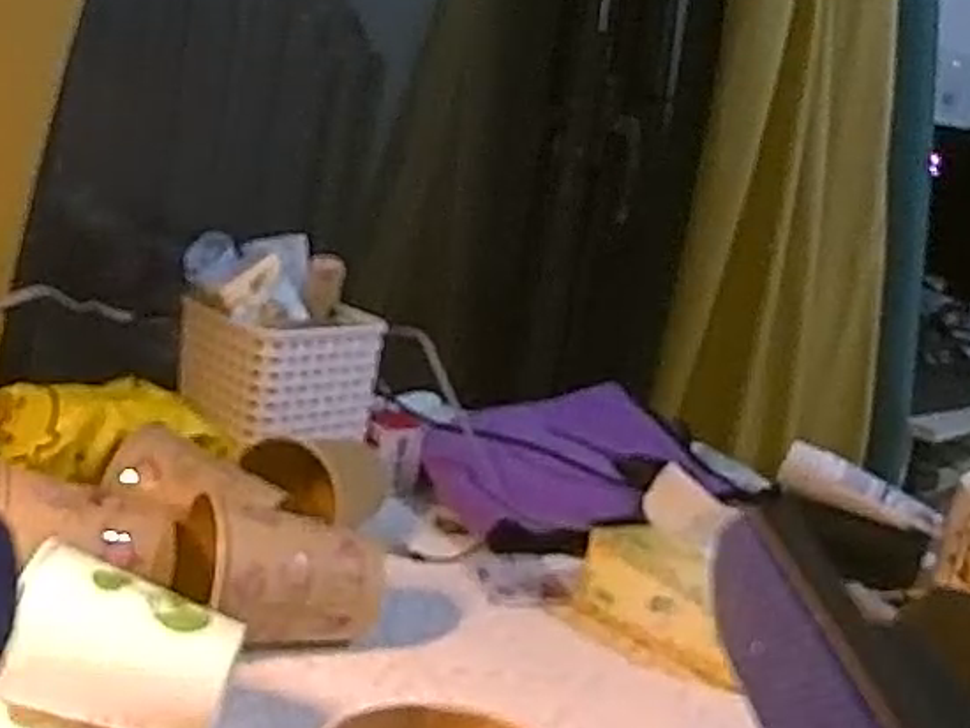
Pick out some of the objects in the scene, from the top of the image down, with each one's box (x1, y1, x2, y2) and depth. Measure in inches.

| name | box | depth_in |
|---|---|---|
| white plastic basket | [178, 296, 388, 444] | 24.3 |
| purple cloth | [423, 383, 713, 536] | 27.7 |
| brown paper cup | [104, 423, 280, 515] | 20.6 |
| brown paper cup | [240, 437, 392, 531] | 22.1 |
| brown paper cup | [171, 492, 384, 649] | 17.7 |

